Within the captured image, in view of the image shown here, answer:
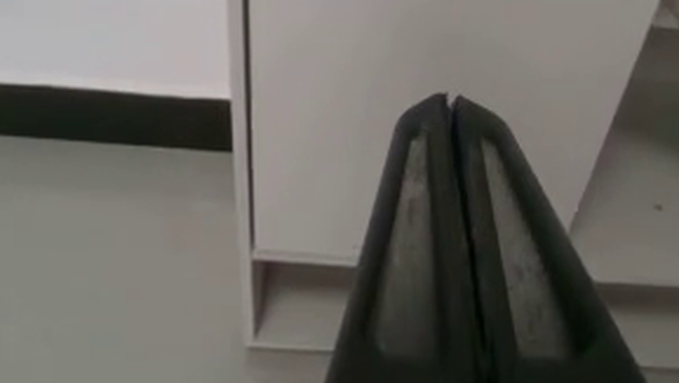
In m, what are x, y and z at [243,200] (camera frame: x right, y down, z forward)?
(-0.069, 0.006, 0.569)

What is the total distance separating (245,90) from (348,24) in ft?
0.263

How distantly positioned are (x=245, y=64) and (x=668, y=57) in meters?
0.537

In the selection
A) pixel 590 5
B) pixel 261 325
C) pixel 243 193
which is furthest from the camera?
pixel 261 325

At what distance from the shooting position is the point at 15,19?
80.6 centimetres

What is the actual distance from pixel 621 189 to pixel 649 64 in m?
0.183

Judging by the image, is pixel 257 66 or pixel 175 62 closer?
pixel 257 66

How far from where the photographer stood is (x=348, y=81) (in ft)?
1.606

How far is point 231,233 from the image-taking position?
83.8 centimetres

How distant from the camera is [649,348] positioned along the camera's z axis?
29.33 inches

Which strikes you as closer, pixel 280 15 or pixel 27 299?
pixel 280 15

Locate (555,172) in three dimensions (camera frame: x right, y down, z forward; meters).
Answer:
(0.156, -0.014, 0.551)

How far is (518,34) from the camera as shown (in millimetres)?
464

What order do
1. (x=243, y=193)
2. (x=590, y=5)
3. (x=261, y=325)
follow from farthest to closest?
1. (x=261, y=325)
2. (x=243, y=193)
3. (x=590, y=5)

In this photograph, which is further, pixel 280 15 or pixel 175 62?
pixel 175 62

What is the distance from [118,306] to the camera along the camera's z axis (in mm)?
767

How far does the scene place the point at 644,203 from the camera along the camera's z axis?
707 mm

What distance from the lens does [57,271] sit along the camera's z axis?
2.594ft

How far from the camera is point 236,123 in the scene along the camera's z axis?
0.510m

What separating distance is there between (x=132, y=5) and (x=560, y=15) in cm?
48.3

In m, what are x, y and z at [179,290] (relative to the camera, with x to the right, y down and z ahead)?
(-0.157, 0.097, 0.784)

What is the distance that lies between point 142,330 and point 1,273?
15.7 centimetres

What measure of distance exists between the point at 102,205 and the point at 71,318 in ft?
0.462
